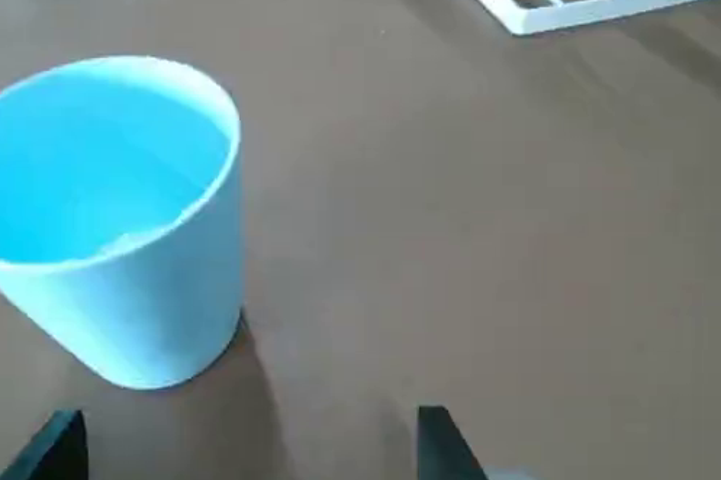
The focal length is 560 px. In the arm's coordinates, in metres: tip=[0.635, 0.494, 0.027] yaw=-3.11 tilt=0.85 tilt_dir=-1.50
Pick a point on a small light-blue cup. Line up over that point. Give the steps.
Small light-blue cup: at (99, 228)
Spot straight below the gripper: (263, 440)
Gap right in the image: about -0.057 m
Gap up in the image: about 0.066 m
Image right, in the arm's axes = (cos(yaw), sin(yaw)) = (cos(-3.11), sin(-3.11)) = (-1.000, -0.032)
Image up, in the arm's axes = (-sin(yaw), cos(yaw)) = (0.032, -1.000)
Move = gap right * image right + gap up * image up = -0.057 * (-1.000, -0.032) + 0.066 * (0.032, -1.000) = (0.059, -0.064) m
Goal = tip + move = (0.635, 0.494) + (0.059, -0.064) = (0.694, 0.430) m
Length of the move = sqrt(0.059^2 + (-0.064)^2) = 0.087 m
Lined up to begin with (within 0.02 m)? 0.087 >= 0.02, so no
